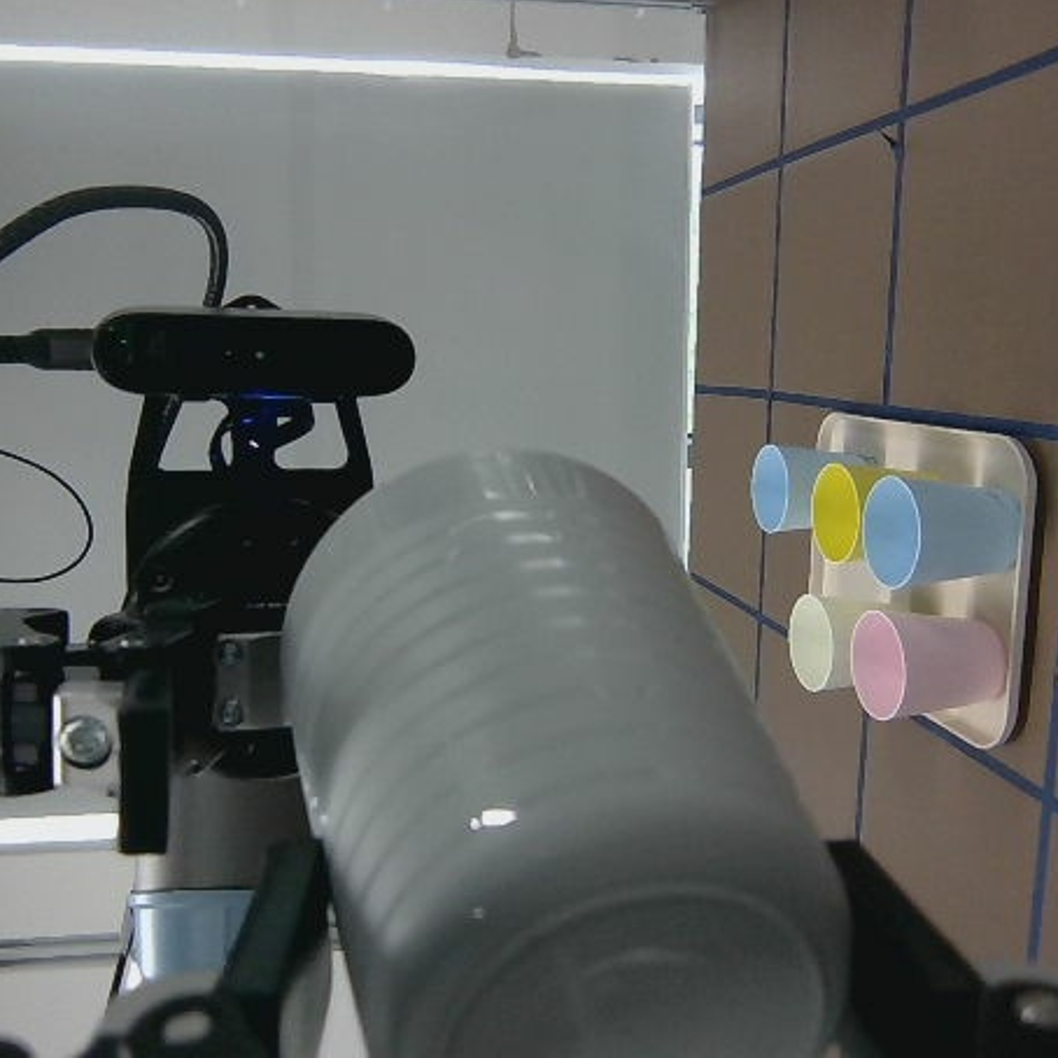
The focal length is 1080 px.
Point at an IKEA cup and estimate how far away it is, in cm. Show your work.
Position in the image: (914, 662)
Endpoints: (851, 665), (1005, 665)
Apparent span = 1005 − 851 = 154 px
Physical span ≈ 10.2 cm
Depth = focal length × physical span / apparent span = 1080 × 10.2 / 154 = 71.5 cm
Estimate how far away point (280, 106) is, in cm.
141.6
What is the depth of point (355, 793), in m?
0.14
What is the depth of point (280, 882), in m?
0.14
